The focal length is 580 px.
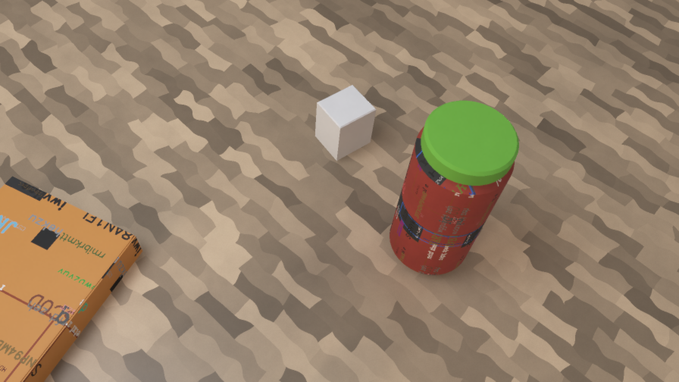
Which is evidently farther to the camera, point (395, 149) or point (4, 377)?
point (395, 149)

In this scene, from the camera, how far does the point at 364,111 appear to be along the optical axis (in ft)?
1.718

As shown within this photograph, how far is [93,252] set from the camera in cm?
45.5

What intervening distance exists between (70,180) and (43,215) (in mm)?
60

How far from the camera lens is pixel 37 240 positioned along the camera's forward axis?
1.501 ft

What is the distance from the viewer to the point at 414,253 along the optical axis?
0.469 m

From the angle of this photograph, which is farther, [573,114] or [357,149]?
[573,114]

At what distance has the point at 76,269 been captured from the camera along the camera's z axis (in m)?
0.447

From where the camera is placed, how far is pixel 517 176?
558 millimetres

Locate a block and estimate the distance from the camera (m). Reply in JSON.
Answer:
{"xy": [344, 122], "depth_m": 0.515}

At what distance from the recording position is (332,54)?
0.632 metres

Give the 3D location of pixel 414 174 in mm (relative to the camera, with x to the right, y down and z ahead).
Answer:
(53, -11, 407)

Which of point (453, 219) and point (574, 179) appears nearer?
point (453, 219)

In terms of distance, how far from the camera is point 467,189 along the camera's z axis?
383mm

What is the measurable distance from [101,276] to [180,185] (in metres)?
0.114

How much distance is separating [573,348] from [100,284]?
37.7 cm

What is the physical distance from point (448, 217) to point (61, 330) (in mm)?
291

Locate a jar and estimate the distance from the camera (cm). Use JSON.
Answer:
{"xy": [452, 185], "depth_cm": 38.4}

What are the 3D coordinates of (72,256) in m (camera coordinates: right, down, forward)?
(-0.208, 0.051, 0.452)
